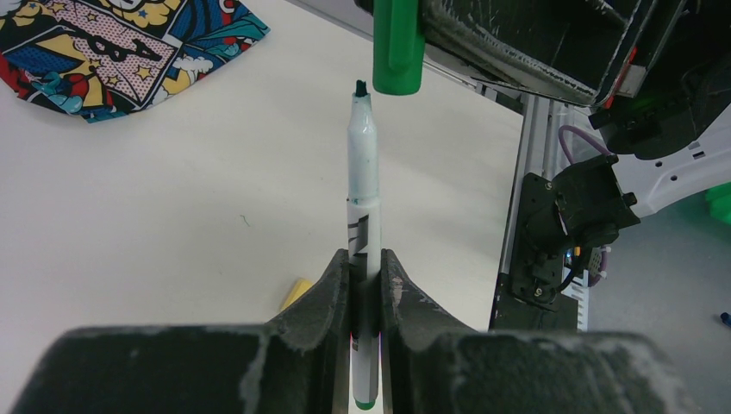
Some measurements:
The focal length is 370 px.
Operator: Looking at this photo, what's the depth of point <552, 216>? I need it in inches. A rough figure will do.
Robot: ~18 in
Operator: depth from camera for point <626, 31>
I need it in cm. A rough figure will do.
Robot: ~11 cm
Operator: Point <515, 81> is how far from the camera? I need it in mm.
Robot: ~103 mm
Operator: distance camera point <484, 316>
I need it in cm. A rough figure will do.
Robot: ~44 cm
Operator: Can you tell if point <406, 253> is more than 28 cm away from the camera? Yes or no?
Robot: Yes
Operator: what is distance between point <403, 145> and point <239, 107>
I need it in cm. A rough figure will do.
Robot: ~22 cm
